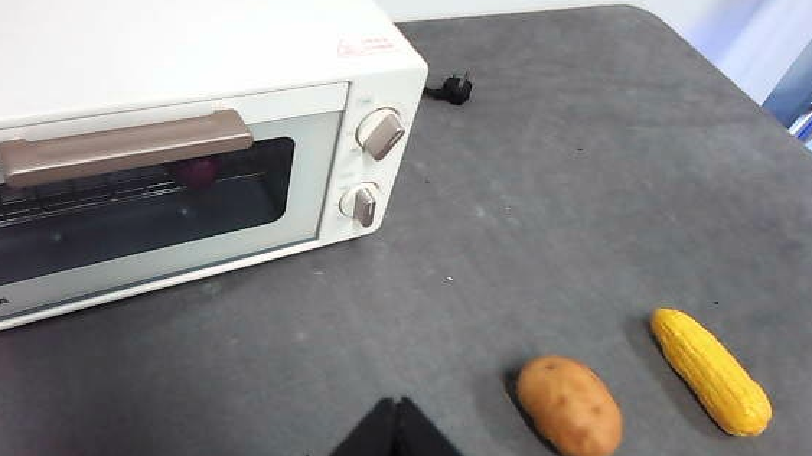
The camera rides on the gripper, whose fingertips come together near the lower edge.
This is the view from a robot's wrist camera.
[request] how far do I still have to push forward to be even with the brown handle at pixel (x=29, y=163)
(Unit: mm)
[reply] 240 mm
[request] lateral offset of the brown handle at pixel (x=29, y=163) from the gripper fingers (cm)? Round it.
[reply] left: 19 cm
